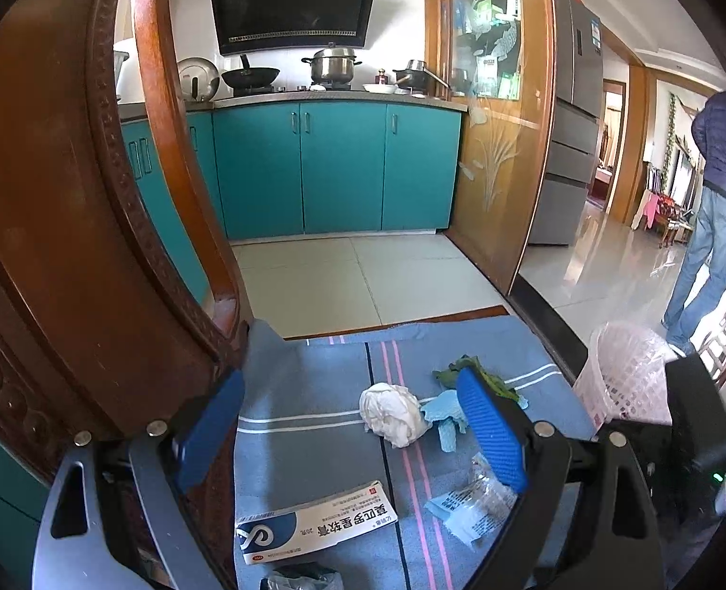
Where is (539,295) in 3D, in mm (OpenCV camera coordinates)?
(871, 3, 1258)

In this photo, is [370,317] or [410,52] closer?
[370,317]

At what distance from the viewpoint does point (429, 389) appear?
12.84 inches

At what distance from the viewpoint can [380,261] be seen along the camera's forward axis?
4.690ft

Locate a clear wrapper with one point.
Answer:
(476,503)

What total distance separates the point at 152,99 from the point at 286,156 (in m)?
1.230

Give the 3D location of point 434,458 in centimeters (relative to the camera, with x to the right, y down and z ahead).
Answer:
(7.4, 16.5, 25.5)

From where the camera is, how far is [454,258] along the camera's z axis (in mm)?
1503

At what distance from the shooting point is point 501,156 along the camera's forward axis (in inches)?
44.43

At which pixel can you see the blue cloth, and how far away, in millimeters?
[314,365], 351 millimeters

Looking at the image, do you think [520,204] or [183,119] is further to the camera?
[520,204]

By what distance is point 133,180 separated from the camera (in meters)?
0.131

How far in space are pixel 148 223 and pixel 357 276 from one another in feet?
3.847

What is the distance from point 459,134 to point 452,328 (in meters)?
1.394

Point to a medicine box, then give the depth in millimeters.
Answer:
(314, 525), 182 millimeters

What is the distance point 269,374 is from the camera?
326 mm

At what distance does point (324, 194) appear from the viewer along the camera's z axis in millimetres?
1432

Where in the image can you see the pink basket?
(623,375)

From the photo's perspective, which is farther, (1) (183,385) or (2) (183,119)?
(2) (183,119)

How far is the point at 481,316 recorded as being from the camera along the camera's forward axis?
436 mm

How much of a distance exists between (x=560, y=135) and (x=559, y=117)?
0.118m
